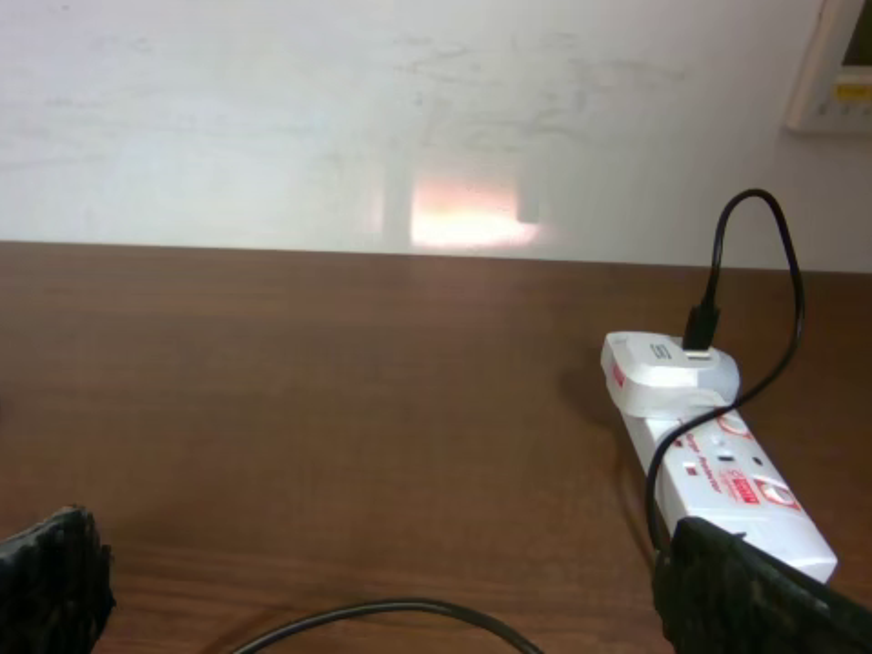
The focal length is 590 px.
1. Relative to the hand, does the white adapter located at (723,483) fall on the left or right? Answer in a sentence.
Measured against the claw, the white adapter located at (723,483) lies right.
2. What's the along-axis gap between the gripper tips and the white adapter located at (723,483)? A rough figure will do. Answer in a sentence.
Counting only the direction the gripper points, the white adapter located at (723,483) is ahead of the jaw tips by 17 centimetres.
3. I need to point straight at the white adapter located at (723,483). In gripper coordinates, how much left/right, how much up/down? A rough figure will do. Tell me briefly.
Move 17 centimetres right and 13 centimetres down.
